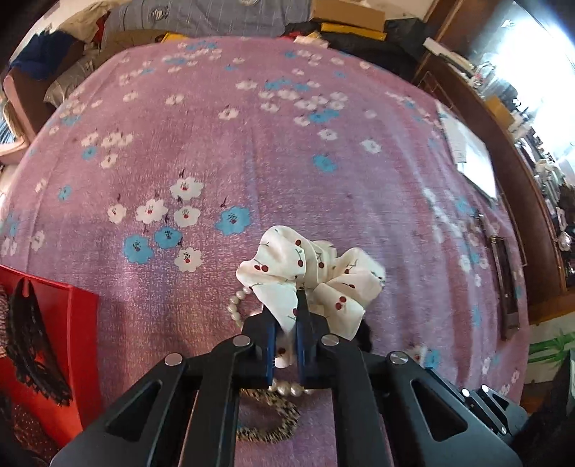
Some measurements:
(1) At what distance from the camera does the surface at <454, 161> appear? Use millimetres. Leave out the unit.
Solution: 272
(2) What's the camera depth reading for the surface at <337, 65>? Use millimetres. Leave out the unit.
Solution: 307
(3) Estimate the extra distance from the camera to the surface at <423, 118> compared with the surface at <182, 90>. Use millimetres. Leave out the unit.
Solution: 89
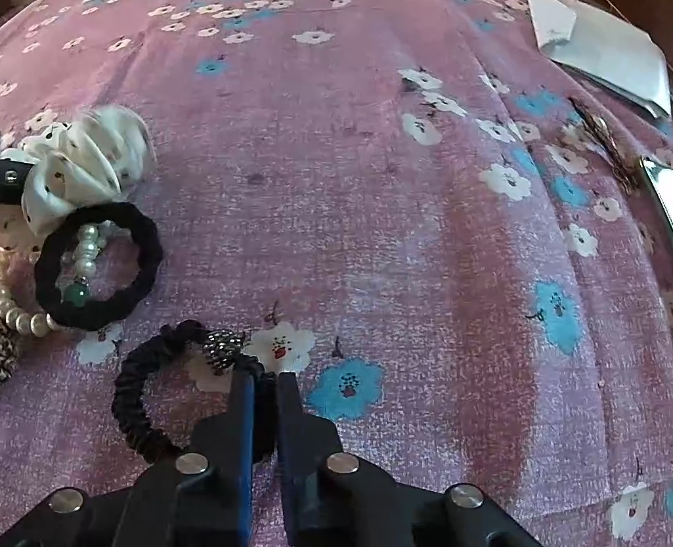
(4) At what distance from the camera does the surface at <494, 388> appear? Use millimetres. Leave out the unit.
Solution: 129
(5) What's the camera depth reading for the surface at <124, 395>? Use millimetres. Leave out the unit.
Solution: 121
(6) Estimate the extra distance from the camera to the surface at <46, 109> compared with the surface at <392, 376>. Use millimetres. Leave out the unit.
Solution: 90
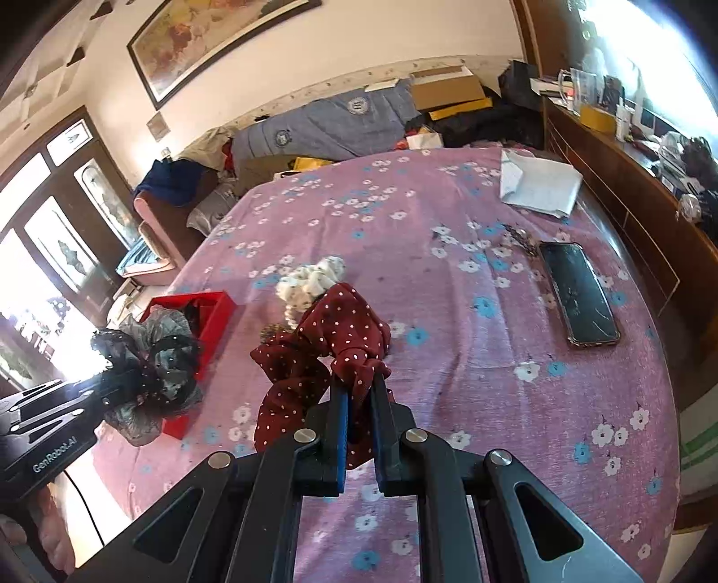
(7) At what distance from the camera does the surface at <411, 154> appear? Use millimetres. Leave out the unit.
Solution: 589
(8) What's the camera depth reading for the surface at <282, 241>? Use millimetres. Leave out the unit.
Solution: 507
